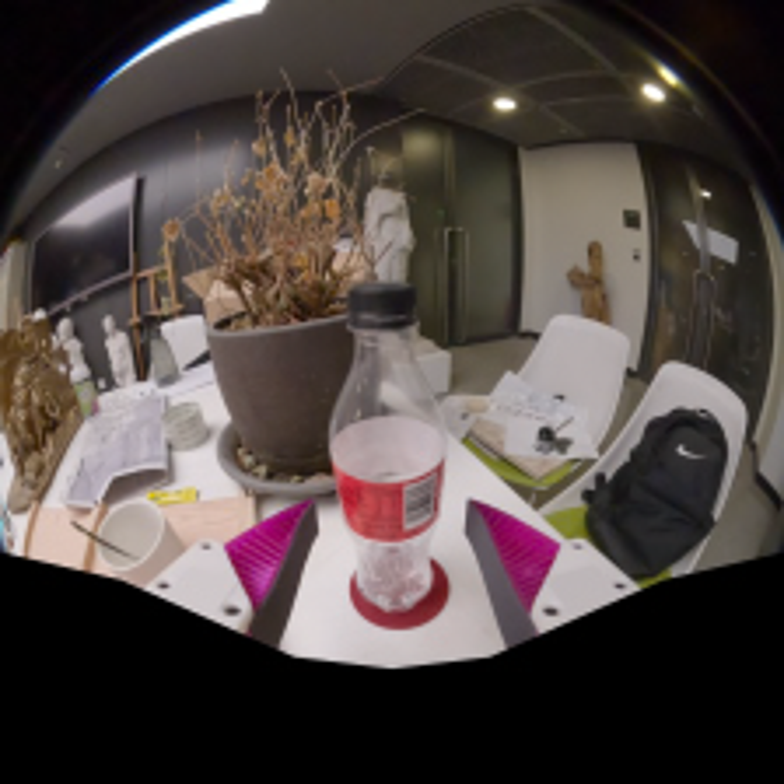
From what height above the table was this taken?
10.1 inches
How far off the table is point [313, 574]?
0.0 inches
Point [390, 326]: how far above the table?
9.0 inches
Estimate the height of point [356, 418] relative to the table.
7.5 inches
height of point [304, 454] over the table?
1.9 inches
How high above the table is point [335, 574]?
0.0 inches
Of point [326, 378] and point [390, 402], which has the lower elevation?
point [326, 378]
